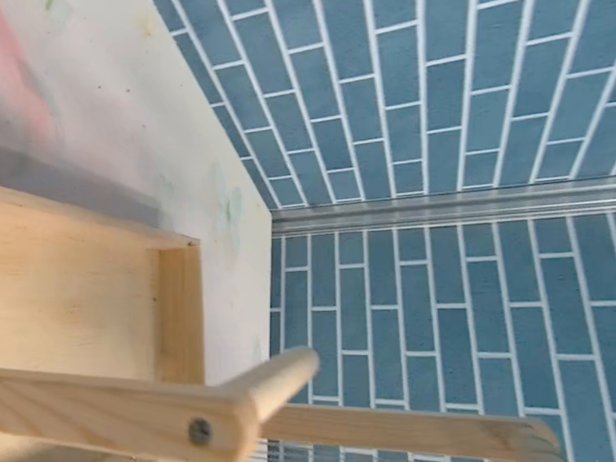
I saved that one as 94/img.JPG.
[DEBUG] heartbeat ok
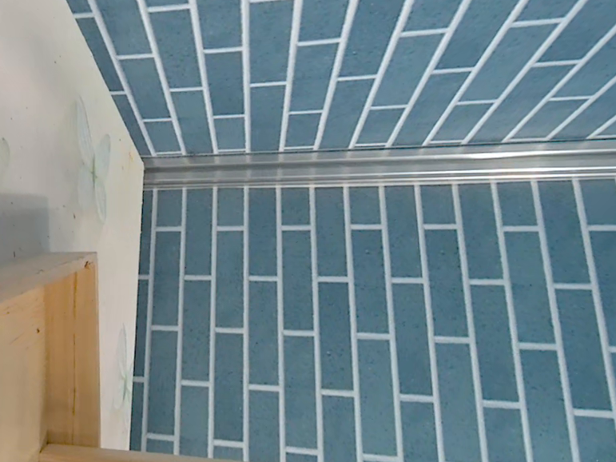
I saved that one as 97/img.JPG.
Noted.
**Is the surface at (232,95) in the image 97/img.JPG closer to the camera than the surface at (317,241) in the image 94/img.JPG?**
yes

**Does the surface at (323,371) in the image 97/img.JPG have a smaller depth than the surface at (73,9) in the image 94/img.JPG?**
no

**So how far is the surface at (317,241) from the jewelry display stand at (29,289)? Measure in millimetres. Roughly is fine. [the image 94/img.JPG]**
roughly 658 millimetres

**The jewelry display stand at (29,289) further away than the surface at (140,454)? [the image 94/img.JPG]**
yes

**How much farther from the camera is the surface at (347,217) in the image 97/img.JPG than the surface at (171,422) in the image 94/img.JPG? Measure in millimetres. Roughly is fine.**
588 millimetres

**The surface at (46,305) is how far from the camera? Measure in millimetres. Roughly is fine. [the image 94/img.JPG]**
roughly 283 millimetres

